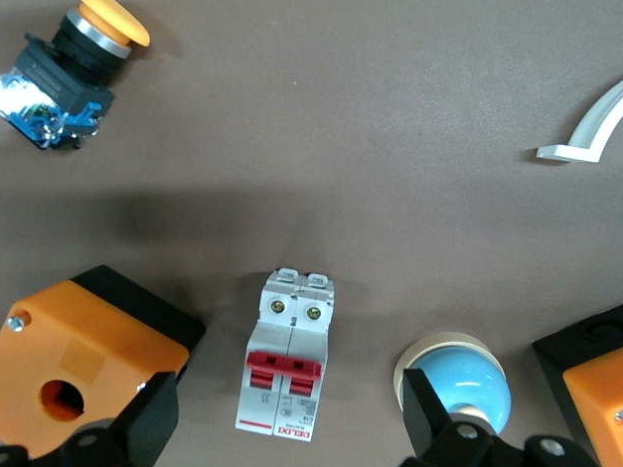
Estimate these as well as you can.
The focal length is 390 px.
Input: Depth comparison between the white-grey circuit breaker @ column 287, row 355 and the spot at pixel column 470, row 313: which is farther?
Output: spot at pixel column 470, row 313
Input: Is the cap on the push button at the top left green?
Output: No, the cap on that push button is yellow-orange.
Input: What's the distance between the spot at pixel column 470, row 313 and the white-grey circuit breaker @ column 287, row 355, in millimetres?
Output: 120
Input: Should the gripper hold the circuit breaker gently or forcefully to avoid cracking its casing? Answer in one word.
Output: Gently
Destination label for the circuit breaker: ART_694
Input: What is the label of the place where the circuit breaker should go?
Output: The circuit breaker should go to ART_694.
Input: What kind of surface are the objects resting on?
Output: A plain grey-brown surface
